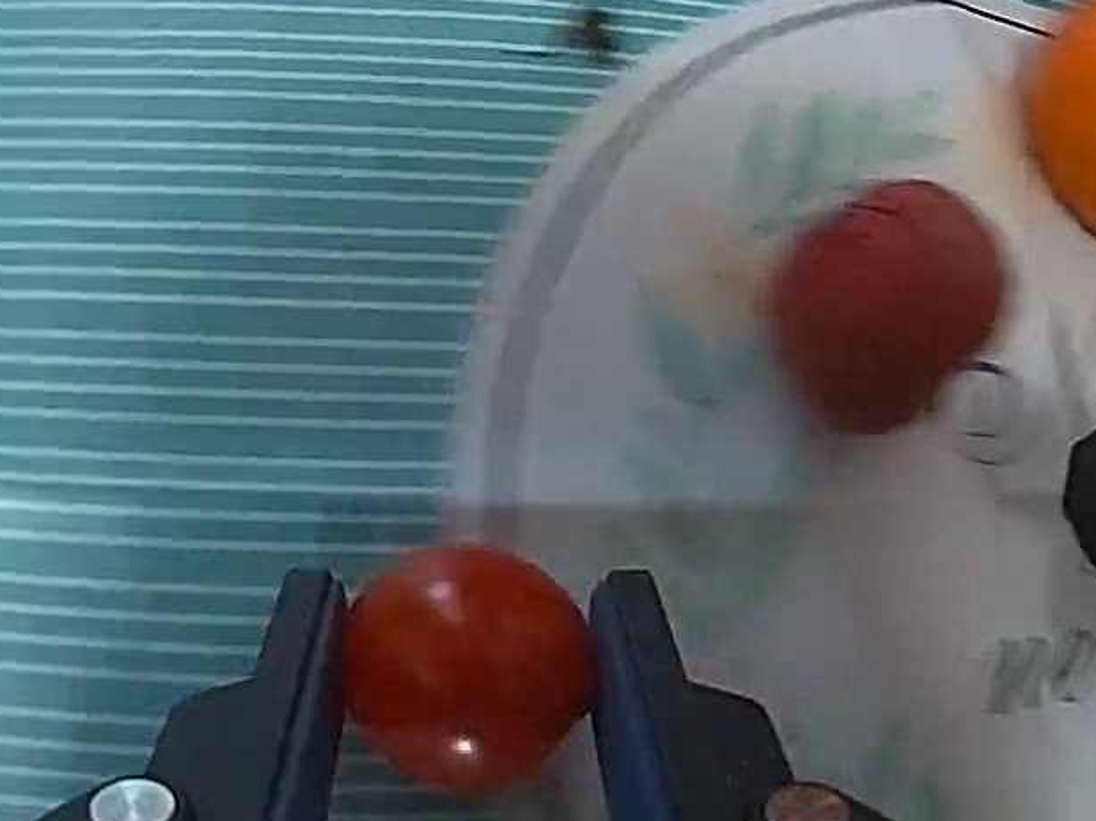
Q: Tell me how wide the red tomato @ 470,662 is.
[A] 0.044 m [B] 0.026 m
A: B
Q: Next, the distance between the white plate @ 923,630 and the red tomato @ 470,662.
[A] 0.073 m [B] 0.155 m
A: A
